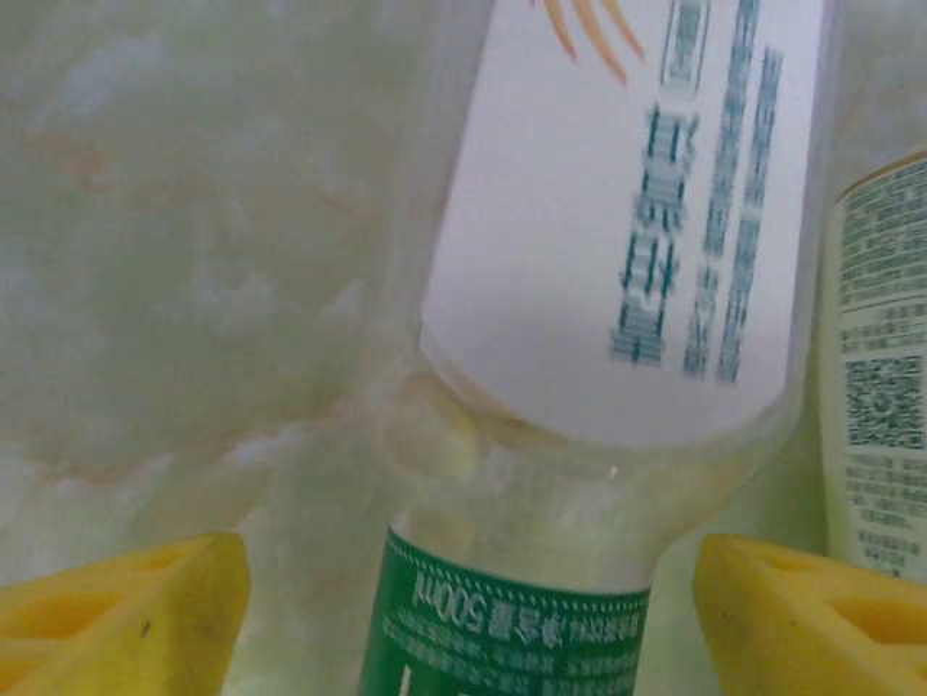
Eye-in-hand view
Would the QR-code bottle at [884, 393] survive a crop that discards everything to the left of the gripper?
yes

In the OpenGL convention, where the camera looks down the negative z axis, which object has the more negative z value, the white-labelled bottle at [623, 247] or the QR-code bottle at [884, 393]?
the QR-code bottle

To decrease the gap between the QR-code bottle at [884, 393] and the white-labelled bottle at [623, 247] by moving only the QR-code bottle at [884, 393], do I sweep it right or left in the image?
left

Would the white-labelled bottle at [623, 247] lead if the QR-code bottle at [884, 393] and the white-labelled bottle at [623, 247] got reeled in toward the camera together?
yes

If the white-labelled bottle at [623, 247] were pushed a little toward the right edge of the frame, would it get farther from the centre?
yes

If this photo were flipped upside down, would the QR-code bottle at [884, 393] appear below the white-labelled bottle at [623, 247]?
no

